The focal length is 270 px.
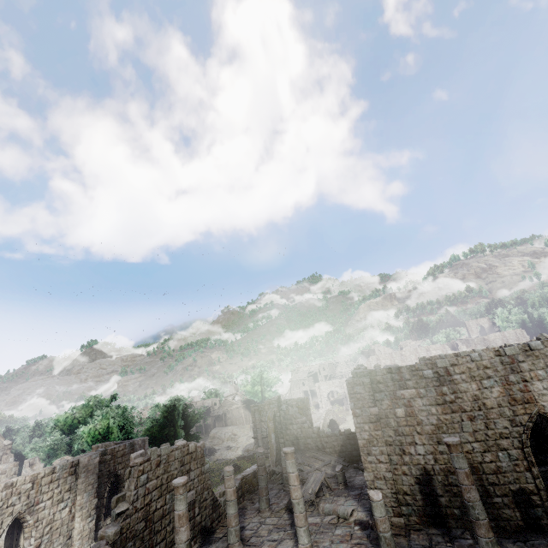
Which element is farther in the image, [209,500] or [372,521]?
[209,500]

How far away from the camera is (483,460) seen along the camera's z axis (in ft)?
40.5

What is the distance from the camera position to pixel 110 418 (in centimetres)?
3403

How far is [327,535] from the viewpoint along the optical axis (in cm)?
1288

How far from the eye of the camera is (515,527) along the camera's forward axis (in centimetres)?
1139

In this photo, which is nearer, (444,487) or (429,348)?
(444,487)

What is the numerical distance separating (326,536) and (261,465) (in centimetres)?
506

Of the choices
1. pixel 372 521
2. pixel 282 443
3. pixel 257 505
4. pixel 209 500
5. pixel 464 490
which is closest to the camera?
pixel 464 490

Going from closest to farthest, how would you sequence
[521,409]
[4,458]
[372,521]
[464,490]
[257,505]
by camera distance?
[464,490]
[521,409]
[372,521]
[257,505]
[4,458]

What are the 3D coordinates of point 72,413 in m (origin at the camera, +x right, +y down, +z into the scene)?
(-29.58, 20.53, 40.19)

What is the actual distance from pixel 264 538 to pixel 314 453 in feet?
35.8

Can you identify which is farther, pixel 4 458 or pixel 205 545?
pixel 4 458

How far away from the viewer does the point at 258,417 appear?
1419 inches

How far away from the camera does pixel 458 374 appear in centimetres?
1359

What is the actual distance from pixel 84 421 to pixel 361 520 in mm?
43872

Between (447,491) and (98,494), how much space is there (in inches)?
960

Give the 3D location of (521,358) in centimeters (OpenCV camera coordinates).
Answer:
(1156, 395, 1282)

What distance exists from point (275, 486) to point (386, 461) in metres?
10.6

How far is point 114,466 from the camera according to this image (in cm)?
2297

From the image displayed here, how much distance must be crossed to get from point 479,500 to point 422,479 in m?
3.44

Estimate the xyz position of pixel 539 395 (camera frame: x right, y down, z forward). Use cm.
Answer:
(1183, 539, 1220)

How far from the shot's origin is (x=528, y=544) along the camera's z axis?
10422mm

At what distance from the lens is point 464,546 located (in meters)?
10.8
